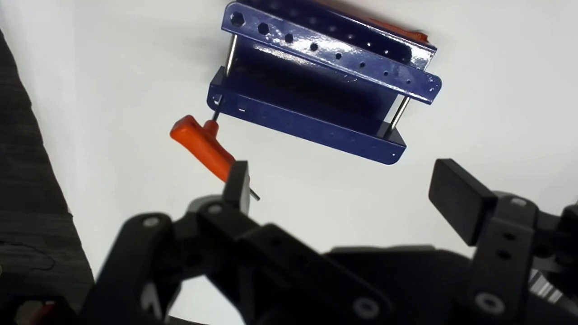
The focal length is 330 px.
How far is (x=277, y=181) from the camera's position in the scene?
472 mm

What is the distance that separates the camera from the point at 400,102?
0.377m

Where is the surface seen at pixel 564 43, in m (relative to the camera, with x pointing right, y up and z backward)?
(0.293, 0.129, -0.356)

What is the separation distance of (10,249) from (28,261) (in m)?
0.119

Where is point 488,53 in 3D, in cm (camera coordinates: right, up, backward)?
(21.6, 12.1, -36.3)

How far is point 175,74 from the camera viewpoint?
38.4 cm

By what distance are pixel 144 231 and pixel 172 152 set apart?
36.3 centimetres

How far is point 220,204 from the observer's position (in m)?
0.114

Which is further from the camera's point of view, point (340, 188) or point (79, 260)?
point (79, 260)

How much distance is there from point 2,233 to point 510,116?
246.1 centimetres

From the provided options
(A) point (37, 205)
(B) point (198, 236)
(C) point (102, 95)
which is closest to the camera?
(B) point (198, 236)

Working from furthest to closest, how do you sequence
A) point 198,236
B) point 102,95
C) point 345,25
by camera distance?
point 102,95 → point 345,25 → point 198,236

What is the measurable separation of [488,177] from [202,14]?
413 millimetres

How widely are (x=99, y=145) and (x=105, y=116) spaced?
4.7cm

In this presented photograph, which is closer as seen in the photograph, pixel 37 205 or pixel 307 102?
pixel 307 102

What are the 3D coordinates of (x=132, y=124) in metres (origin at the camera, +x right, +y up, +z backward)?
(-0.201, 0.050, -0.419)

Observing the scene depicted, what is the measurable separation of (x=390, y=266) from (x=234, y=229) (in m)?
0.046

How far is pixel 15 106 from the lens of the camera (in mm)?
1464

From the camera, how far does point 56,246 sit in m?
1.926

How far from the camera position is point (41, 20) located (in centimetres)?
36.2

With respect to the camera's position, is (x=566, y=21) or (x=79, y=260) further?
(x=79, y=260)

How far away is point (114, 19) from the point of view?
35.7 cm

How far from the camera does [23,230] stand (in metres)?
1.869
